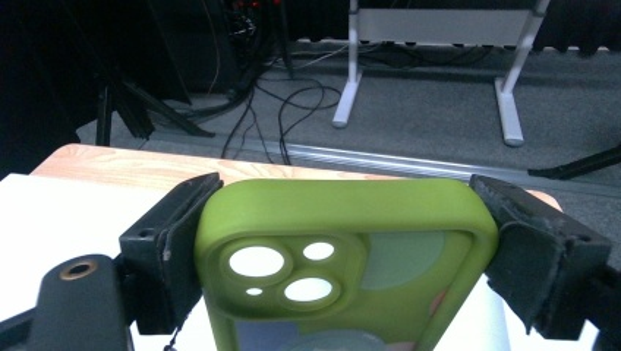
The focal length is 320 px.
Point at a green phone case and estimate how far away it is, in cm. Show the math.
Pixel: (341, 262)
Edges: (197, 266), (487, 264)
Size in the image = sqrt((487 - 197)^2 + (266 - 264)^2) = 290 px
Real size: about 7.0 cm
Depth = focal length * real size / size in the image = 320 * 7.0 / 290 = 7.7 cm
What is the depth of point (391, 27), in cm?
149.6
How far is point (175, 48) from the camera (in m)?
1.497
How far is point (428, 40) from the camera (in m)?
1.507
